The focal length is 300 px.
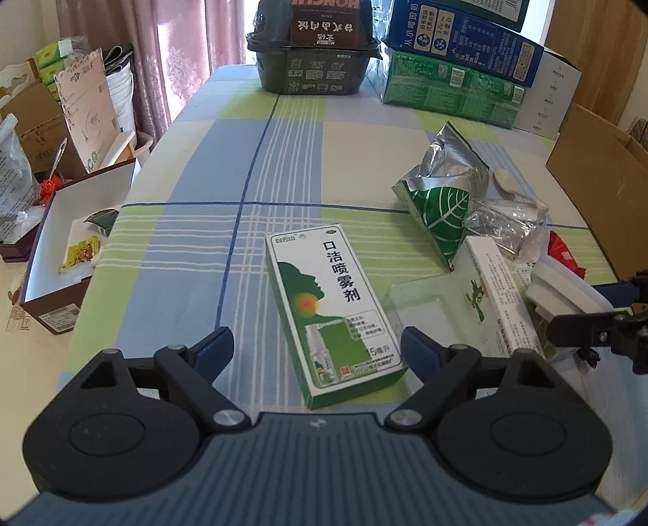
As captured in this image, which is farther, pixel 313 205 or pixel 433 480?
pixel 313 205

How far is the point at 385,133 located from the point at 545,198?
242 mm

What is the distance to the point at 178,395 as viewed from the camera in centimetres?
7.1

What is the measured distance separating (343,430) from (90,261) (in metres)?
0.657

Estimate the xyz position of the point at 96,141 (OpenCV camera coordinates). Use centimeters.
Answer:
(-77.7, -41.5, 79.2)

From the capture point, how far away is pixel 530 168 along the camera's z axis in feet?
1.202

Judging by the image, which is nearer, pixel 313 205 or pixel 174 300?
pixel 174 300

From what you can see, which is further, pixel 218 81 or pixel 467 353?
pixel 218 81

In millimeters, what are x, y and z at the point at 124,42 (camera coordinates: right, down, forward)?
(-896, -1005, 906)

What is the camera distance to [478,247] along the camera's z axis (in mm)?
201

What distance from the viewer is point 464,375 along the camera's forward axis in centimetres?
7.6

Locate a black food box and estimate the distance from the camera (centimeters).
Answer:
(316, 53), 35.9 centimeters

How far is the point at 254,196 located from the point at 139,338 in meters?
0.160

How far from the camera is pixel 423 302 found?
0.214 metres

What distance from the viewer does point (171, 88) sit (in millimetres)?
1170

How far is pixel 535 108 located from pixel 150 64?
1.454 m

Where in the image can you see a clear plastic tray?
(438,304)

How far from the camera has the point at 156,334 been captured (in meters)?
0.181

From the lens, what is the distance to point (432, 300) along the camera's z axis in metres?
0.215

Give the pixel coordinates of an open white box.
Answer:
[53,247]
